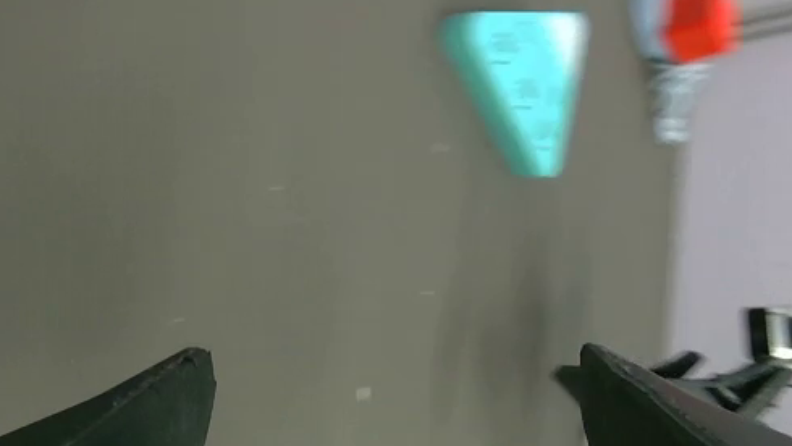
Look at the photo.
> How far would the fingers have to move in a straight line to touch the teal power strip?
Around 38.9 centimetres
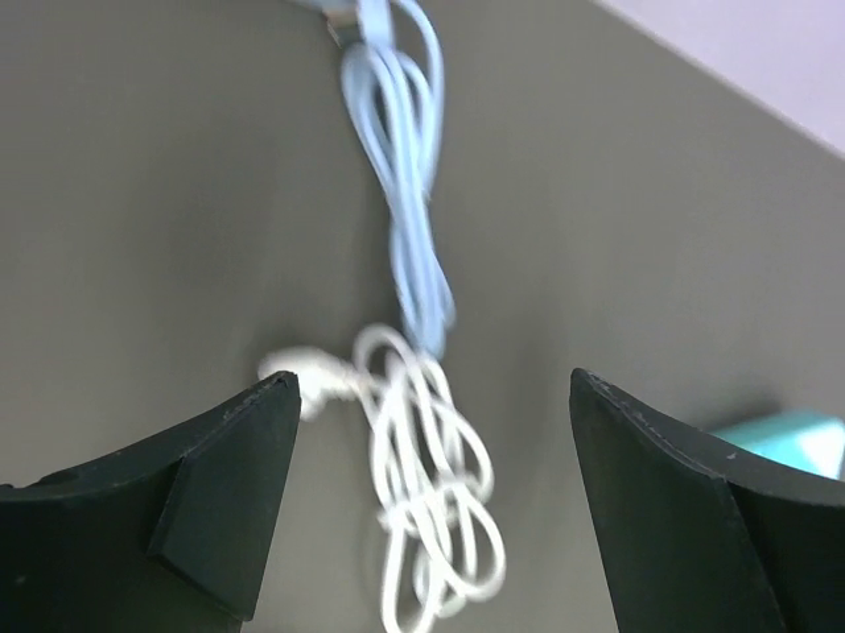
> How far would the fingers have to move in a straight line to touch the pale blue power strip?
Around 38.3 centimetres
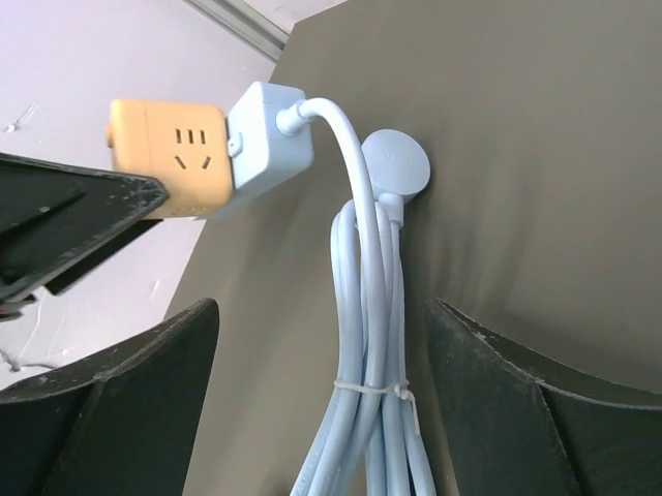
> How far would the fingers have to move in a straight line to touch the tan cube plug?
Around 12.3 centimetres
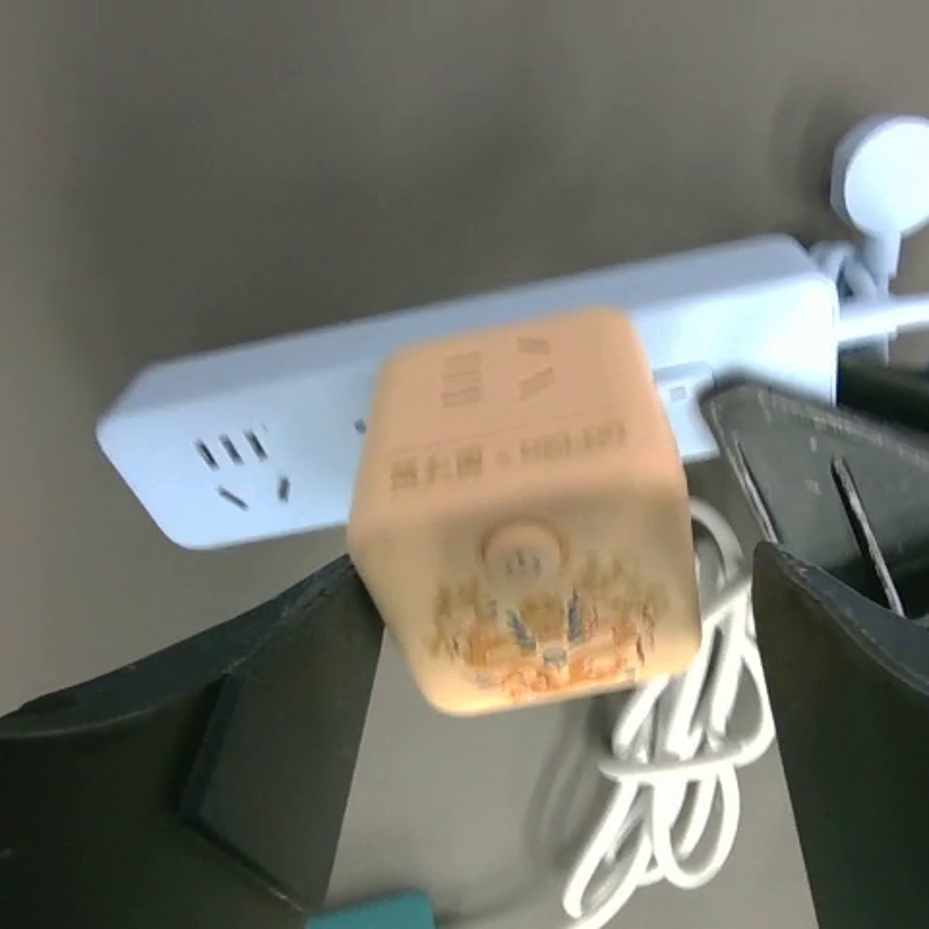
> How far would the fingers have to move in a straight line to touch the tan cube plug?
Around 3.1 centimetres
